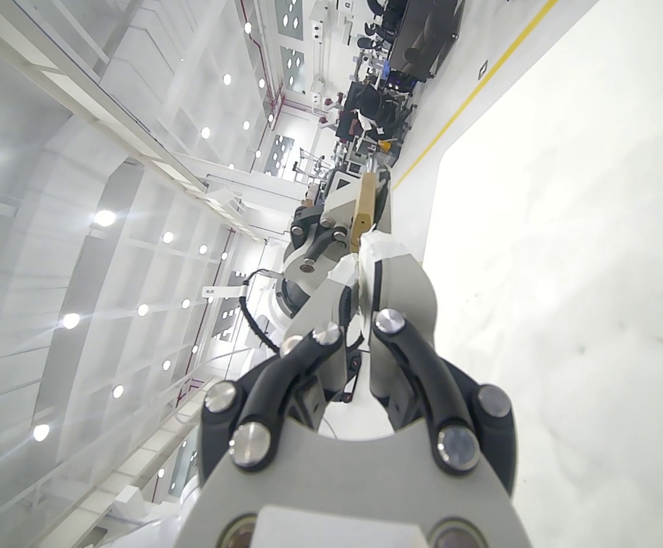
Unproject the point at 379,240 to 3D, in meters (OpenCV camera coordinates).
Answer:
(0.020, -0.014, 0.112)

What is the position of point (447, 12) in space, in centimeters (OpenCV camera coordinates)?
(139.8, -314.9, 296.8)

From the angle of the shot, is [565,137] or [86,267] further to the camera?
[86,267]

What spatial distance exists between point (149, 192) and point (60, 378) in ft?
8.509

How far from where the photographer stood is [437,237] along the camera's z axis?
0.591m

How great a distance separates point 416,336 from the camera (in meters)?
0.084

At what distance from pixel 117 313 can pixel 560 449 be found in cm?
501.8

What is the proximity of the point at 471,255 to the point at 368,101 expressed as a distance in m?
4.611

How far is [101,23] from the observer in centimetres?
246.5

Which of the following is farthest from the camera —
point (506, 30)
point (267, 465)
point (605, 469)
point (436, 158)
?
point (436, 158)

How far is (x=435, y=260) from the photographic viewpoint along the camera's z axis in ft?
1.904

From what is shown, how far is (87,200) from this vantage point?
3005 millimetres

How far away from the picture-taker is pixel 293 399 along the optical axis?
7.7 cm

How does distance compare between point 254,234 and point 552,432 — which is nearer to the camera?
point 552,432

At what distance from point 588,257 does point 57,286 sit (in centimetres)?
421.9

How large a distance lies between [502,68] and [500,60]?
11.5 cm

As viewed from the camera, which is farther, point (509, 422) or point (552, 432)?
point (552, 432)

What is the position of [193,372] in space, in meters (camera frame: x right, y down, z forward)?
(-2.904, 2.043, 6.152)

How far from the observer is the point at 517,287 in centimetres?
33.4

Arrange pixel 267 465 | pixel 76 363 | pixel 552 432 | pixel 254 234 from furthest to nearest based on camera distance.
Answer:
pixel 254 234 > pixel 76 363 > pixel 552 432 > pixel 267 465

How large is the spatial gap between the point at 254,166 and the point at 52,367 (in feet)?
15.447

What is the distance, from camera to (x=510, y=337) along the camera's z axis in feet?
1.084

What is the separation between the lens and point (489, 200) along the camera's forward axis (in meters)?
0.431
